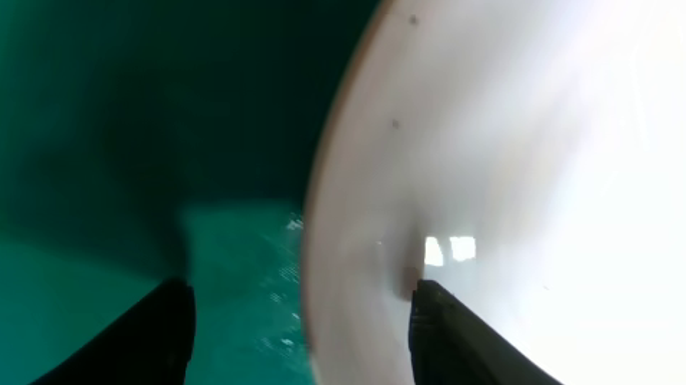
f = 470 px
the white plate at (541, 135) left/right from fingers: right: 0.049 m
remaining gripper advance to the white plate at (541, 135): 0.013 m
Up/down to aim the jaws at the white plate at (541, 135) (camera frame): up
